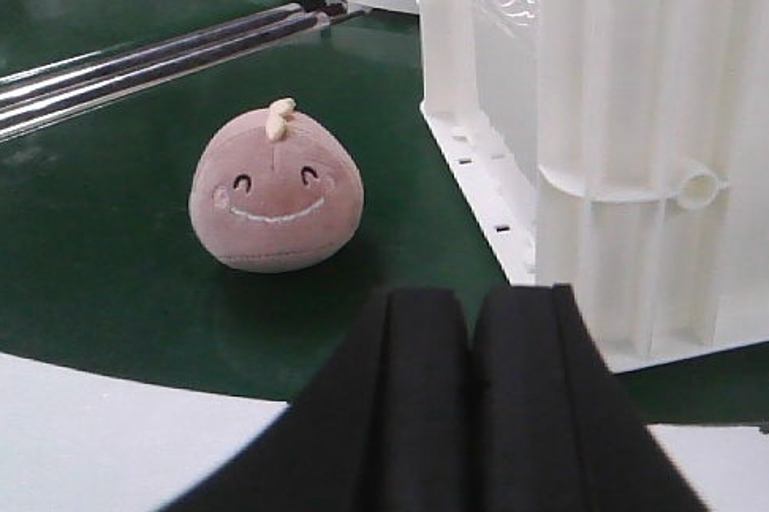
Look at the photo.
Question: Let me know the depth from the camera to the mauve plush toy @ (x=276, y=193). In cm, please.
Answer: The range from the camera to the mauve plush toy @ (x=276, y=193) is 35.3 centimeters.

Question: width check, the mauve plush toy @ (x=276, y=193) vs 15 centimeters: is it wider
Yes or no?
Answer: no

